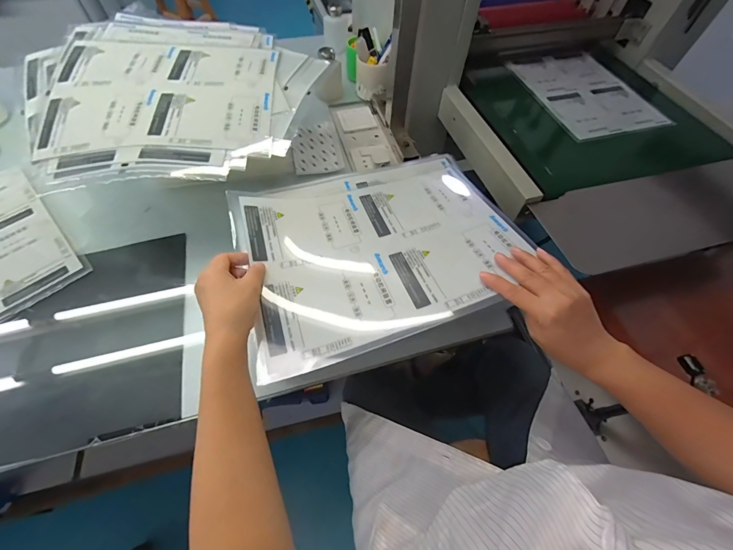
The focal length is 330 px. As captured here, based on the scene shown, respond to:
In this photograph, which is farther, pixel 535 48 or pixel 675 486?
pixel 535 48

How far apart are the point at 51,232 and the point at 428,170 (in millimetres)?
708

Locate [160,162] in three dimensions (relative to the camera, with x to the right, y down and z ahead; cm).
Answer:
(-29.9, -16.3, 47.1)

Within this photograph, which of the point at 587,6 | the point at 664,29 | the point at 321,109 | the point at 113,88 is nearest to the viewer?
the point at 113,88

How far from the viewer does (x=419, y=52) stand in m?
0.720

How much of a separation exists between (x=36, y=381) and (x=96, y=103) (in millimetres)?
1054

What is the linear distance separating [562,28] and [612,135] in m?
0.352

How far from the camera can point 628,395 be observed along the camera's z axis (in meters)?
0.343

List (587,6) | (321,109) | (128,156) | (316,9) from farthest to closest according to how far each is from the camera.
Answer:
(316,9)
(587,6)
(321,109)
(128,156)

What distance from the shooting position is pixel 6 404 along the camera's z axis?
1.000 metres

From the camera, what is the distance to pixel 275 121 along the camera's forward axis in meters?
0.534

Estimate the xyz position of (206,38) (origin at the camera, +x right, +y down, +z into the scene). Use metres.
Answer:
(-0.318, -0.469, 0.645)

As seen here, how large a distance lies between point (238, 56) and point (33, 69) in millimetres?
355

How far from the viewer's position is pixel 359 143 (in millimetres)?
796

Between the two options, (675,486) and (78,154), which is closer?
(675,486)

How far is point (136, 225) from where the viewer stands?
25.31 inches

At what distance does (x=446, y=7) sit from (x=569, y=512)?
34.65 inches

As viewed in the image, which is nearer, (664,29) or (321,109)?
(321,109)

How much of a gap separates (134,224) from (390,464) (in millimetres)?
643

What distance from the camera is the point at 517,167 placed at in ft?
2.269

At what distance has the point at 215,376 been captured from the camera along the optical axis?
0.314 metres

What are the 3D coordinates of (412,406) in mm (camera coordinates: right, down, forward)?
(94, 270, 666)

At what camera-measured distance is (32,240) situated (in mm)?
597
